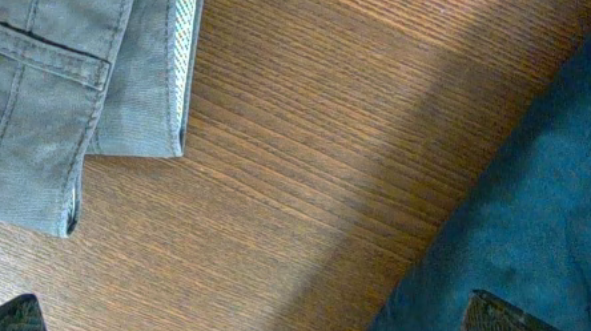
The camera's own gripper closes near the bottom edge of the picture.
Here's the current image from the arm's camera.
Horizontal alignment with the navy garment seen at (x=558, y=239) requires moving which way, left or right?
Right.

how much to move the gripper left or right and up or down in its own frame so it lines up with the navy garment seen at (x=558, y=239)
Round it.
Right 13 cm, down 4 cm.

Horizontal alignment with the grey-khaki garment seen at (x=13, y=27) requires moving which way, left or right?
Left.

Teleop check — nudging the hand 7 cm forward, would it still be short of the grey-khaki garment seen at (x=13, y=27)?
Yes.

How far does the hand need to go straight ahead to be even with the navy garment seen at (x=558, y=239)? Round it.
8 cm.

